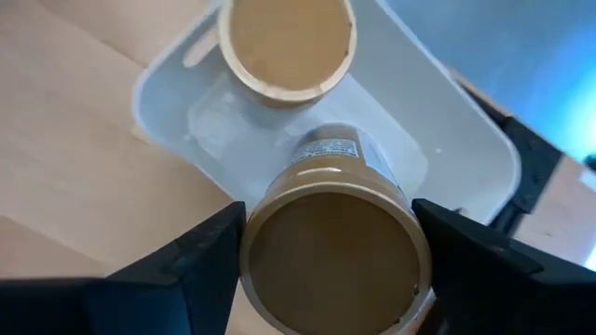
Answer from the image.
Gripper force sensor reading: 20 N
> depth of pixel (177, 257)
2.6 in
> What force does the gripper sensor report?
20 N
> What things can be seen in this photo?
Two brown containers with round lids, a white tray, black gripper fingers, a light wooden surface and a blue area in the corner.
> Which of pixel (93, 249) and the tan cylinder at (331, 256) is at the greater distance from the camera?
pixel (93, 249)
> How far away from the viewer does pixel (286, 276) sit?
3.6 in
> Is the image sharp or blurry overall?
Somewhat blurry
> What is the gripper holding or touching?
A brown container with a round lid
